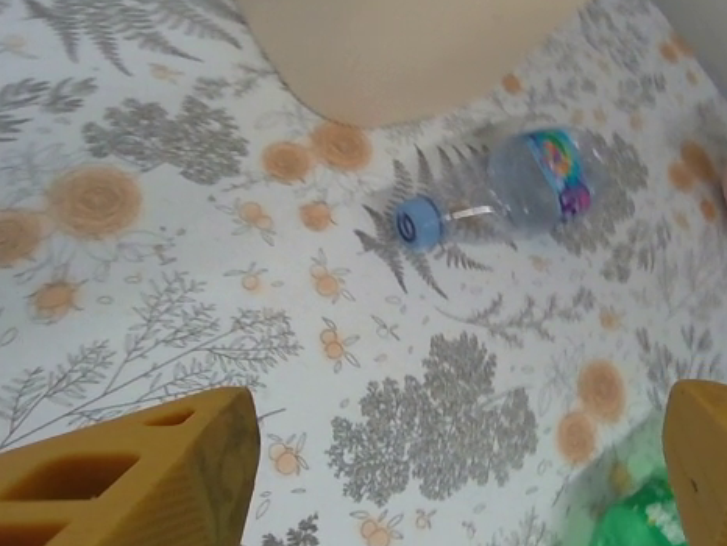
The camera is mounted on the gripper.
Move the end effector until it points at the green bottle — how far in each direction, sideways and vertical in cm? 9.8 cm right, 23.2 cm down
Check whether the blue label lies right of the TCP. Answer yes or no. yes
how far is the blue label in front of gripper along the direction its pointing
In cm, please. 32.0 cm
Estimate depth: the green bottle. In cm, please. 32.4 cm
